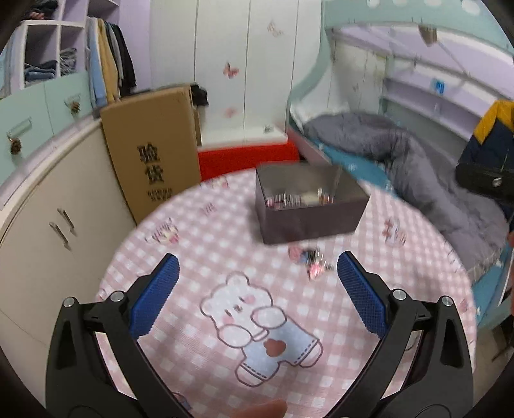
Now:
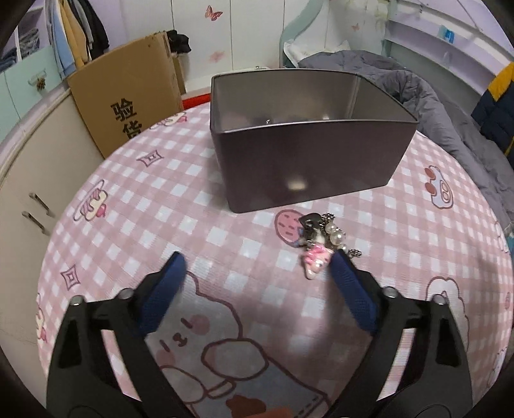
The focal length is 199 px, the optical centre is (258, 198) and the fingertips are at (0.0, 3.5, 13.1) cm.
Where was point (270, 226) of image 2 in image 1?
[286, 253]
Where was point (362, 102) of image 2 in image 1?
[341, 184]
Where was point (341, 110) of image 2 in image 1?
[329, 186]
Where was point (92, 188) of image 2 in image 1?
[159, 221]
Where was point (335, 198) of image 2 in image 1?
[321, 238]
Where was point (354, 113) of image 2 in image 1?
[338, 189]
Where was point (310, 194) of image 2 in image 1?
[307, 237]
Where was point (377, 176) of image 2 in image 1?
[346, 227]
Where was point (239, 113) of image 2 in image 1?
[268, 189]
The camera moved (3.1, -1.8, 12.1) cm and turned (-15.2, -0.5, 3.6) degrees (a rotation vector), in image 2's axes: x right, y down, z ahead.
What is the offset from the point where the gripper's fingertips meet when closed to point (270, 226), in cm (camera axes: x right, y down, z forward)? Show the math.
In image 1: (286, 253)
Lens distortion: too large to triangulate
Depth by eye ≈ 13.2 cm
Right of the camera = (x - centre x) * depth / focal length = (270 - 258) * 13.2 / 199 = 0.8 cm
Down from the camera = (y - centre y) * depth / focal length = (226 - 198) * 13.2 / 199 = 1.9 cm
Offset = (right, down, depth) - fingertips = (0.8, 1.9, 13.2) - (0.0, 3.5, 13.1) = (0.8, -1.6, 0.1) cm
Between the fingers? maybe
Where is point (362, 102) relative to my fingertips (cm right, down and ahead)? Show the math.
In image 1: (341, 184)
Lens distortion: too large to triangulate
Depth by eye ≈ 16.1 cm
Right of the camera ≈ 10.3 cm
Down from the camera ≈ -9.6 cm
Offset = (right, down, depth) - fingertips = (10.3, -9.6, 16.1) - (0.0, 3.5, 13.1) = (10.3, -13.1, 3.0) cm
Between the fingers? no
